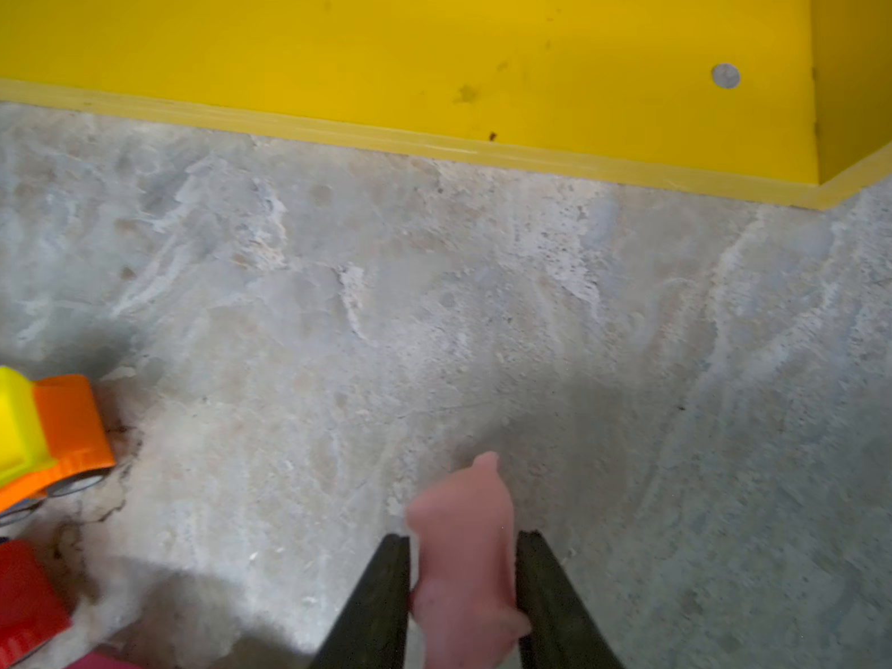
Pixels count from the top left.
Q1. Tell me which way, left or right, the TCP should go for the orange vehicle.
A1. left

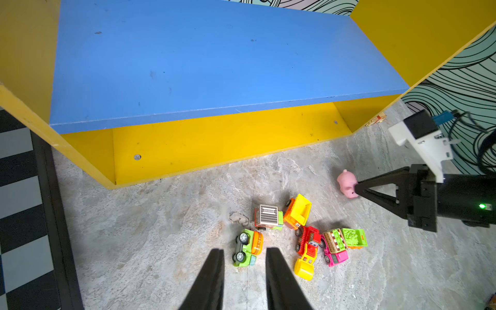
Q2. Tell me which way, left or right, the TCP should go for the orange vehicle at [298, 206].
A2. right

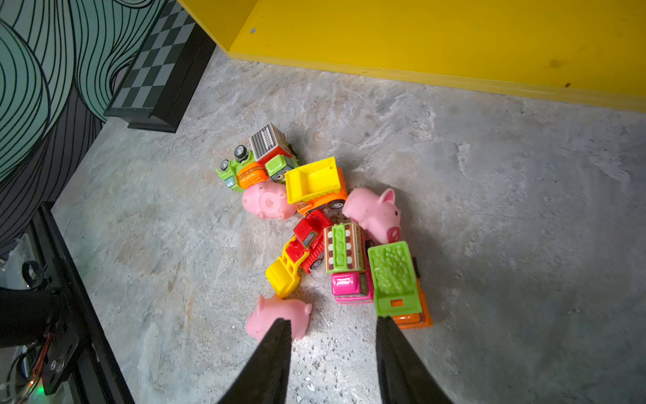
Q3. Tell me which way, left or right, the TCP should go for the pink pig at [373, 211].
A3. right

